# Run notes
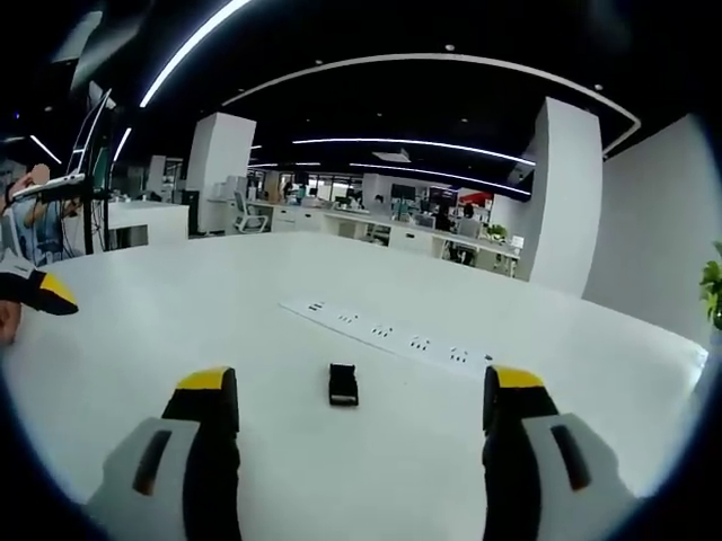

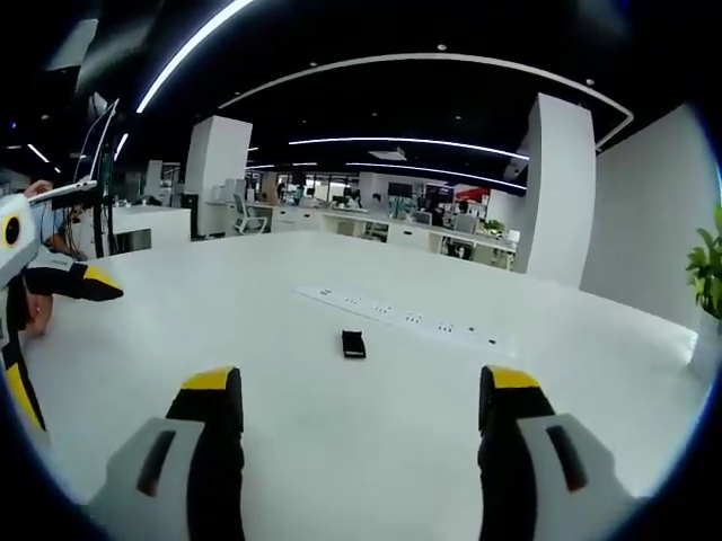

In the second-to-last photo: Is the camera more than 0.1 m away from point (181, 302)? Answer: Yes
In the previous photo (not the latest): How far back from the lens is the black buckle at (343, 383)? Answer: 0.16 m.
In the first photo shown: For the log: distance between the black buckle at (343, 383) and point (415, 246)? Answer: 1.89 m
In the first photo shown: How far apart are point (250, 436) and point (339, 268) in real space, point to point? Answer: 0.39 m or so.
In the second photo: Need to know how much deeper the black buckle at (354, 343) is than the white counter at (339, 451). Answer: It's 0.11 m farther away.
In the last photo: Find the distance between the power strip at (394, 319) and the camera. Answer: It's 0.29 m away.
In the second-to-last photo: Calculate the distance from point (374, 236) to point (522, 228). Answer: Somewhere around 3.40 m.
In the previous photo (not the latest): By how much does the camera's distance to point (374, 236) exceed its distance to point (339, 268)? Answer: About 2.73 m.
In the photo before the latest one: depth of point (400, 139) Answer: Around 3.88 m.
